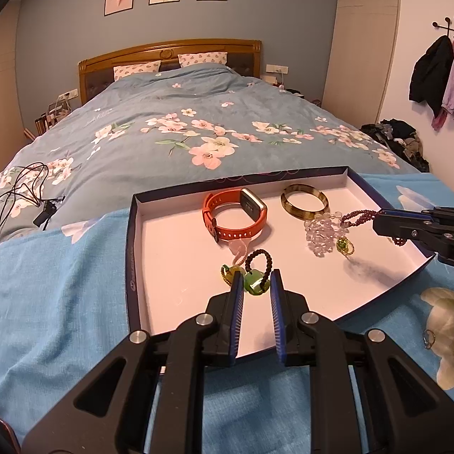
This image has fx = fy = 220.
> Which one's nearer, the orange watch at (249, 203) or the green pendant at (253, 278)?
The green pendant.
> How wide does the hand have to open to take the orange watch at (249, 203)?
6.5 centimeters.
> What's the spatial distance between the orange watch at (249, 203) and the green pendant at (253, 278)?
12.1 centimeters.
